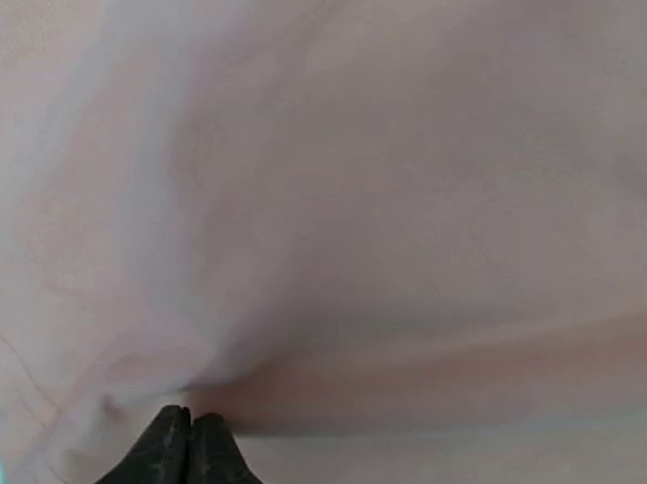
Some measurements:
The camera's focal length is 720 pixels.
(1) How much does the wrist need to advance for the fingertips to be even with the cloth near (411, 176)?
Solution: ~10 millimetres.
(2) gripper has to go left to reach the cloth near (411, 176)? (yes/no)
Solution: No.
